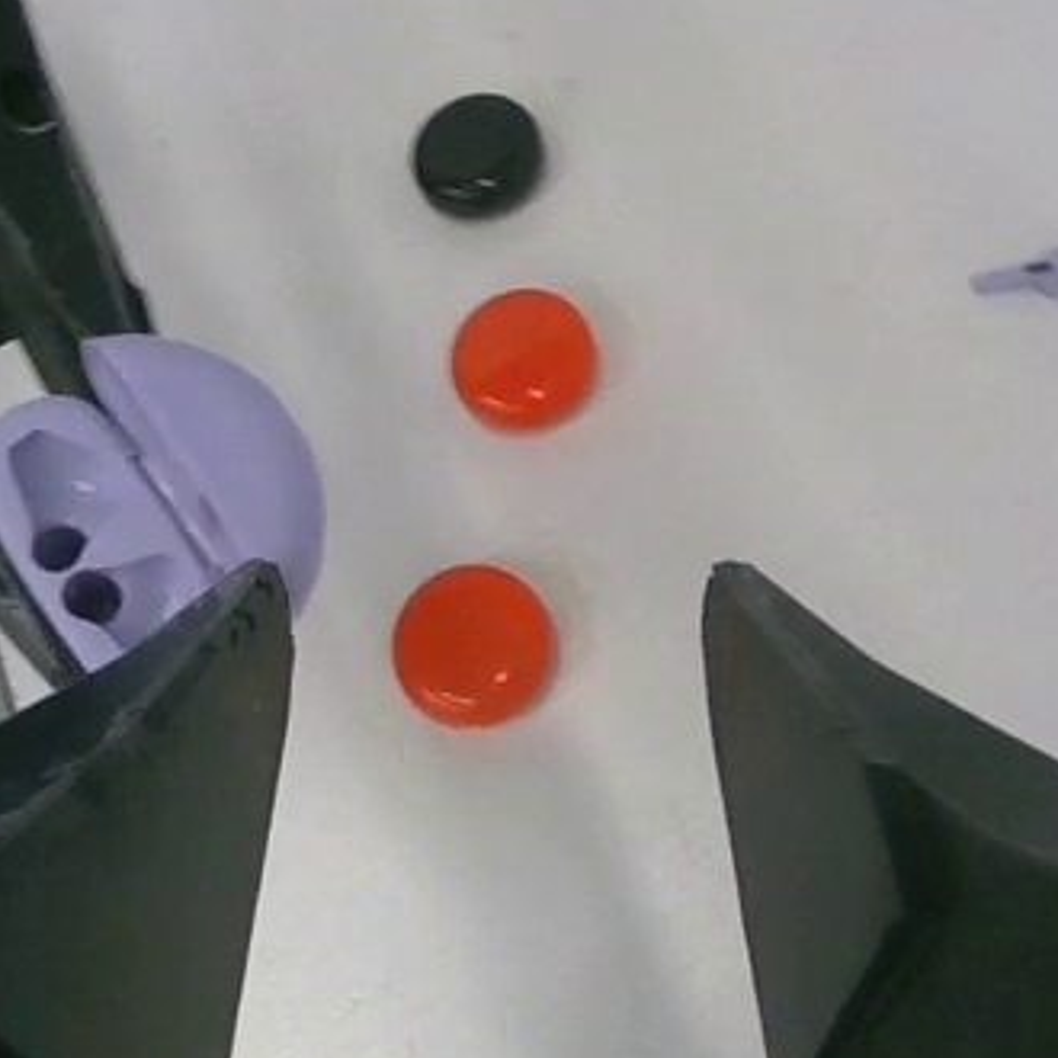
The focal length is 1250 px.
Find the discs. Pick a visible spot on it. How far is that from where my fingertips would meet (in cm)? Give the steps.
Where the fingertips would meet: pixel (499, 587), depth ≈ 14.9 cm
Discs: pixel (524, 357), depth ≈ 40.6 cm
Forward = object depth - fingertip depth = 40.6 - 14.9 = 25.7 cm
Right of the fingertips ≈ 0.6 cm
Down from the fingertips ≈ -4.4 cm
Distance = √(forward² + right² + down²) = √(25.7² + 0.6² + (-4.4)²) = 26.1 cm
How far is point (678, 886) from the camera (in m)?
0.346
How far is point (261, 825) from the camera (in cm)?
13.5
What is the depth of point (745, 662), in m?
0.130
